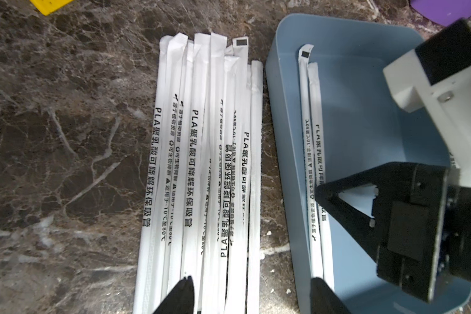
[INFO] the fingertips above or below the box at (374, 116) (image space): below
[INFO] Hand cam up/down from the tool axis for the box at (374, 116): up
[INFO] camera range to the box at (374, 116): 24 cm
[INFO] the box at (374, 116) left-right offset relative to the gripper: right: 15 cm
